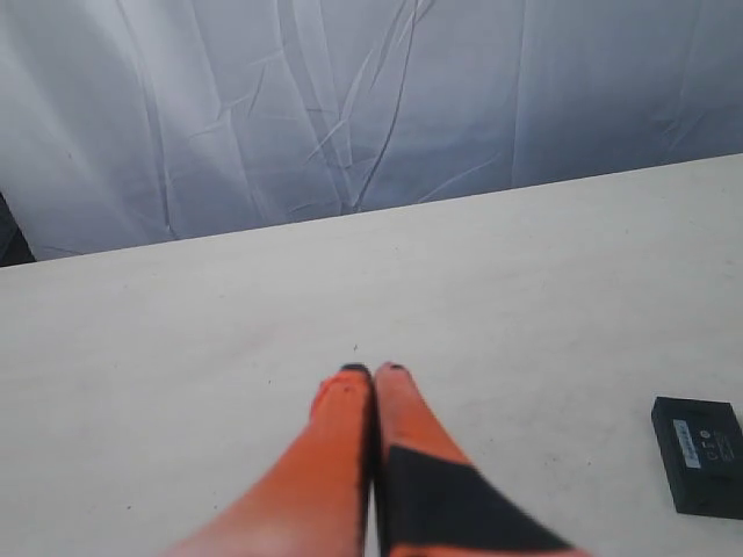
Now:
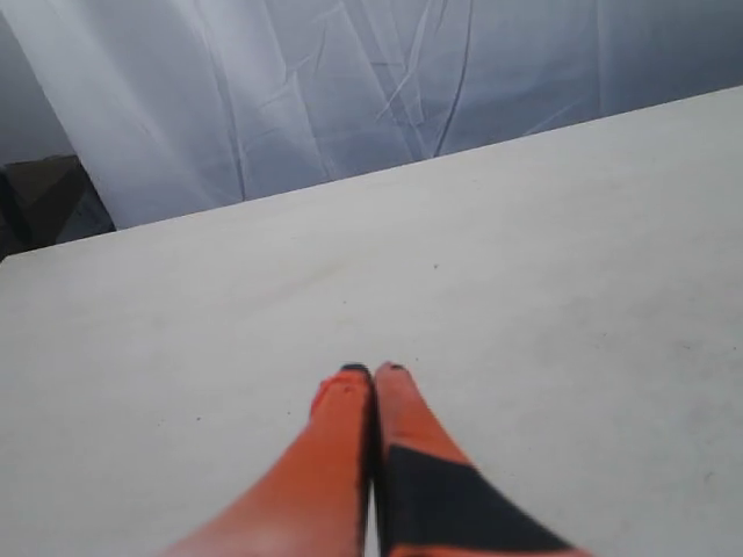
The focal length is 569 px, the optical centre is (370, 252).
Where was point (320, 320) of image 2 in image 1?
[246, 401]
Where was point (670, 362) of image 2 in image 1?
[539, 475]
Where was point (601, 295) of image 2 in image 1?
[493, 397]
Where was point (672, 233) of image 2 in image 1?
[555, 335]
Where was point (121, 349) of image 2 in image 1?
[46, 418]
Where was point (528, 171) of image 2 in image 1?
[443, 244]
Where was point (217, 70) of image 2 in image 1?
[149, 101]
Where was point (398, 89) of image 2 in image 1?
[330, 134]
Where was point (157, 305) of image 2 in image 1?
[82, 366]
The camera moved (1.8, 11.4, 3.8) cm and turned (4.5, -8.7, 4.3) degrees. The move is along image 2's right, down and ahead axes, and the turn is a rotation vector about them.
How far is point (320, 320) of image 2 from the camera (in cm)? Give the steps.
In image 1: (246, 401)
Lens distortion: small
Corrected for the turn = (246, 401) rotated by (-4.5, 8.7, -4.3) degrees = (345, 452)
Shift in y = 452 - 320 = 132 px
Pixels from centre = 452 - 252 = 200 px
Depth = (focal length * move down - pixels from centre * move ahead) / shift = (569 * 11.4 - 200 * 3.8) / 132 = (6486.6 - 760) / 132 = 5726.6 / 132 = 43.4 cm
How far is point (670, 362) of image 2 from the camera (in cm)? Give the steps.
In image 1: (539, 475)
Lens distortion: small
Corrected for the turn = (539, 475) rotated by (-4.5, 8.7, -4.3) degrees = (667, 526)
Shift in y = 526 - 362 = 164 px
Pixels from centre = 526 - 252 = 274 px
Depth = (focal length * move down - pixels from centre * move ahead) / shift = (569 * 11.4 - 274 * 3.8) / 164 = (6486.6 - 1041.2) / 164 = 5445.4 / 164 = 33.2 cm
